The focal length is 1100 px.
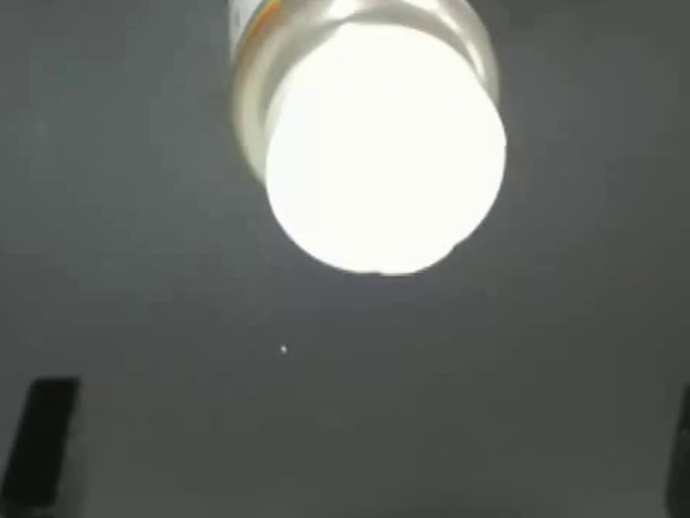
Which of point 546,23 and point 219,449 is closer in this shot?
point 546,23

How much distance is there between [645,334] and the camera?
1.152ft

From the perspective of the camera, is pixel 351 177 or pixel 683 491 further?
pixel 351 177

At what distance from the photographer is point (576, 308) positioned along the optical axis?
0.343m

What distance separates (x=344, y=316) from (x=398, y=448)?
5.6 centimetres

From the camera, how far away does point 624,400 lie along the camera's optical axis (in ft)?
1.195

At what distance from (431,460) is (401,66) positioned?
0.208 m

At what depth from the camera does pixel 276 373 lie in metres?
0.344

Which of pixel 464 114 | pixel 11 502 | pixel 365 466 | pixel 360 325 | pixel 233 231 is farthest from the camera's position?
pixel 365 466

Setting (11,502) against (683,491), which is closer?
(11,502)

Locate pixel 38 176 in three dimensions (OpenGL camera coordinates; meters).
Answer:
(-0.086, 0.023, -0.300)

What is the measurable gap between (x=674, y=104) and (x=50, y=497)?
0.236m

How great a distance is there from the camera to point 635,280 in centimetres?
34.0

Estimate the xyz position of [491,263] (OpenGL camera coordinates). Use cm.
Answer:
(4.2, -0.2, -33.1)

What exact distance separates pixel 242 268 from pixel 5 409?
92mm

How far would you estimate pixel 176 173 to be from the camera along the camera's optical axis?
0.999 ft

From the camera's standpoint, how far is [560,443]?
0.371 m

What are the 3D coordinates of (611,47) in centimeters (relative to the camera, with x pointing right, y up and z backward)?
(6.8, 5.5, -30.1)

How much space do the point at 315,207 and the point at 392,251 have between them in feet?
0.051

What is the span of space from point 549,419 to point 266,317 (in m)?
0.100

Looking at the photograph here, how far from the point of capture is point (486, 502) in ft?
1.254

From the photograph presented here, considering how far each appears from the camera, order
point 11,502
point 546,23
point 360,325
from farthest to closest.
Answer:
point 360,325, point 546,23, point 11,502

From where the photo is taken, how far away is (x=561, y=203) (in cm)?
32.4
